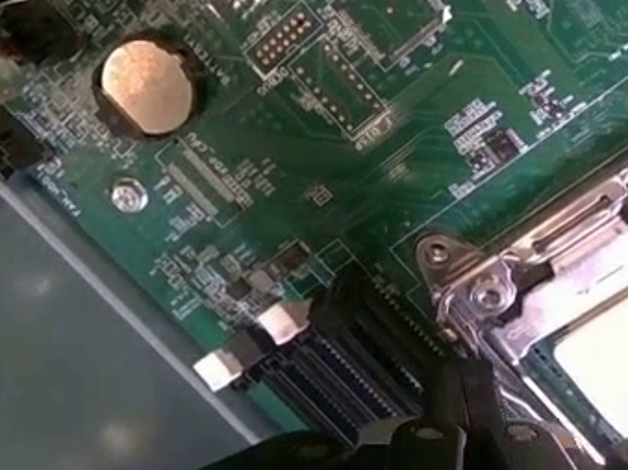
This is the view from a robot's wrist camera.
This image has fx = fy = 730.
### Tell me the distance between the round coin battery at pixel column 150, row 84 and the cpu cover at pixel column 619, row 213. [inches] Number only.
3.8

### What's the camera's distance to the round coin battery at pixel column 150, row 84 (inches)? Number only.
5.9

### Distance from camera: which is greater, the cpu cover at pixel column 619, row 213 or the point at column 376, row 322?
point at column 376, row 322

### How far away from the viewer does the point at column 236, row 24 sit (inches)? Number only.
5.7

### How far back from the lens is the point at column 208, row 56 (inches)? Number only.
5.9

